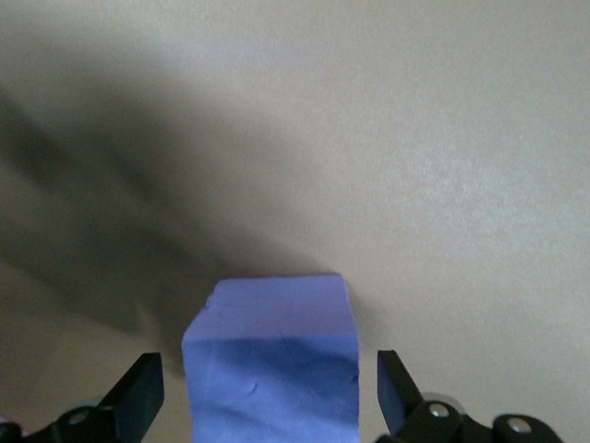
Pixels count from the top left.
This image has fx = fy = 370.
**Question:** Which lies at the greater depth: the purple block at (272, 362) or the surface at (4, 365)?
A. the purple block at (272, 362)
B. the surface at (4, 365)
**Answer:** B.

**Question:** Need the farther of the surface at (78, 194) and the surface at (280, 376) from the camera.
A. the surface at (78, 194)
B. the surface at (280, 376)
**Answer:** A.

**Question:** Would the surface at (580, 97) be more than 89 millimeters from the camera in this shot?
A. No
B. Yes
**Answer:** B.

